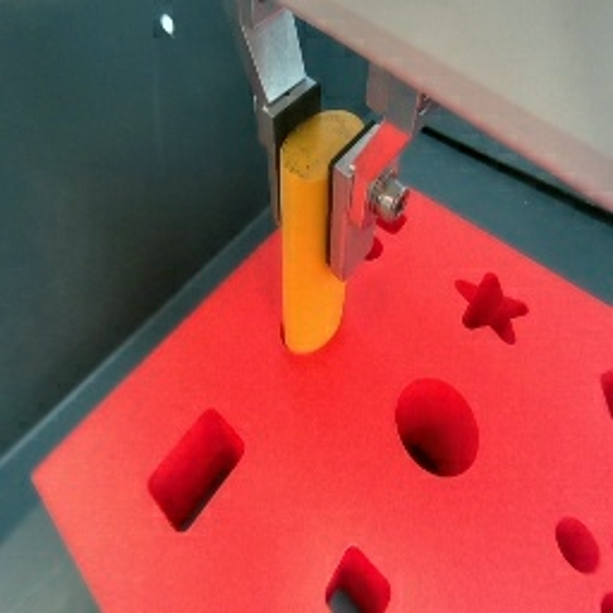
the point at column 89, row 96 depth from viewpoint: 19.6 cm.
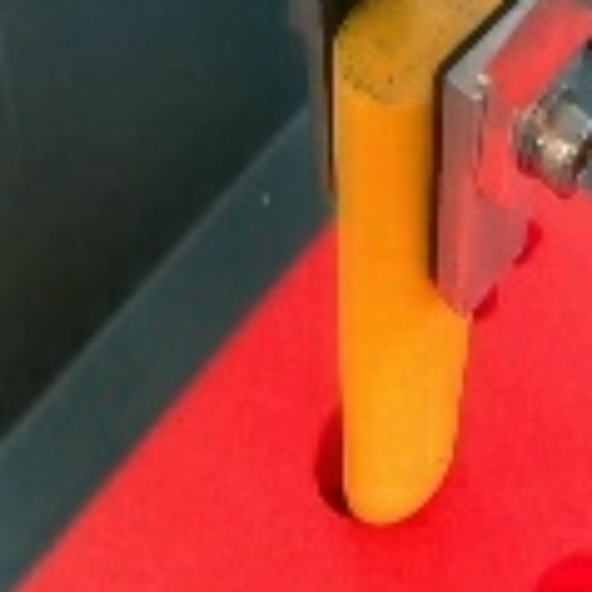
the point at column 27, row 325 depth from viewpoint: 27.0 cm.
